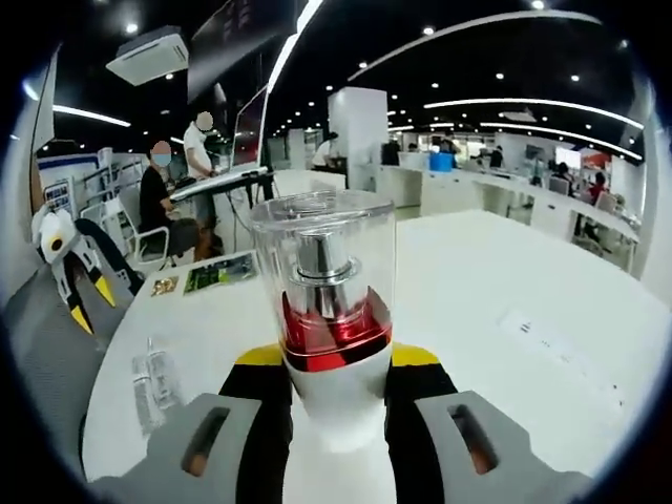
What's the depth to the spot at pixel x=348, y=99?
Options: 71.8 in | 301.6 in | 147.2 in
147.2 in
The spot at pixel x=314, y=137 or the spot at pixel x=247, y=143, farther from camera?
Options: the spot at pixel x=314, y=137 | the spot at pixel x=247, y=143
the spot at pixel x=314, y=137
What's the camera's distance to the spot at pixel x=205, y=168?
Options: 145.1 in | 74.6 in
74.6 in
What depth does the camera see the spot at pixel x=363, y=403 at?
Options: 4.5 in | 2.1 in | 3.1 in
3.1 in
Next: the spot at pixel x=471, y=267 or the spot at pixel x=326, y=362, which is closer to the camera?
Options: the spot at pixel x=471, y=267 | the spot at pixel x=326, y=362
the spot at pixel x=326, y=362
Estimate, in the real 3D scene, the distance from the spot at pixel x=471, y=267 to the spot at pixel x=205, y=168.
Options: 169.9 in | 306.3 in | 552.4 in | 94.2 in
94.2 in
